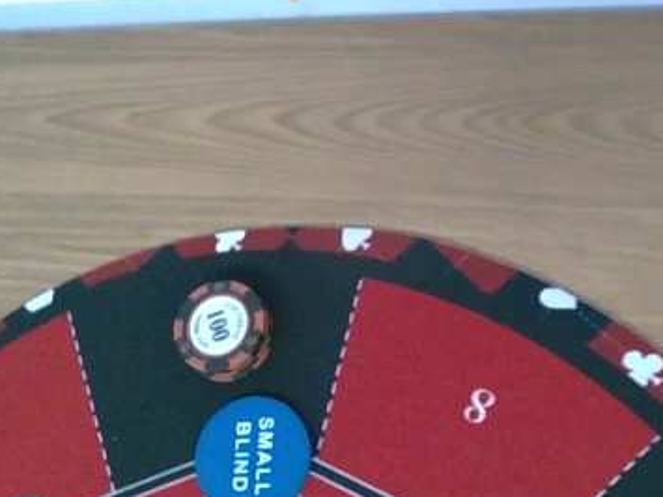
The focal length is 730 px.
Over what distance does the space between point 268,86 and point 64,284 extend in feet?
0.45

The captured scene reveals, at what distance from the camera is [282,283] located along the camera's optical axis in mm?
326

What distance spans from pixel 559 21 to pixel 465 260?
0.13 meters

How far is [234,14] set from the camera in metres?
0.41

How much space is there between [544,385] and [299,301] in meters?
0.11

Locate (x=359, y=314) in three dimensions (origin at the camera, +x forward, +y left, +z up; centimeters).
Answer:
(31.1, -1.2, -2.8)

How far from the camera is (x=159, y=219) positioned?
0.36m

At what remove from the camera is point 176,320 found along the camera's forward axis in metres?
0.32

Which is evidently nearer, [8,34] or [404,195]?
[404,195]

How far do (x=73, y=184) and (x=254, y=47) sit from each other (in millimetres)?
116

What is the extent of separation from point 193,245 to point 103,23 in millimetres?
161

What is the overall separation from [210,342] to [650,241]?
7.38 inches

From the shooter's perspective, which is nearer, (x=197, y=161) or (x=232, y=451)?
(x=232, y=451)

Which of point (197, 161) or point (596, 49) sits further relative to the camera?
point (197, 161)

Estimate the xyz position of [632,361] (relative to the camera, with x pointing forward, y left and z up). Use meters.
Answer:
(0.274, -0.117, -0.044)

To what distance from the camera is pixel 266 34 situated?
390 mm

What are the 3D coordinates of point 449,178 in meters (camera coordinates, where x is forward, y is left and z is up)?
(0.329, -0.053, 0.031)

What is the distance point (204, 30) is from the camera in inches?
15.81

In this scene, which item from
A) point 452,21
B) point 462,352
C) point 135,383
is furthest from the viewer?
point 452,21

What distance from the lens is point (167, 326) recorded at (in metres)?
0.33

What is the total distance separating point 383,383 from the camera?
11.64 inches

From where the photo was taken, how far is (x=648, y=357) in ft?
0.90

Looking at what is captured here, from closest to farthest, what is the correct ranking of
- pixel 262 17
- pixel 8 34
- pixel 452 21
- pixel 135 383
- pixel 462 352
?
1. pixel 462 352
2. pixel 135 383
3. pixel 452 21
4. pixel 262 17
5. pixel 8 34
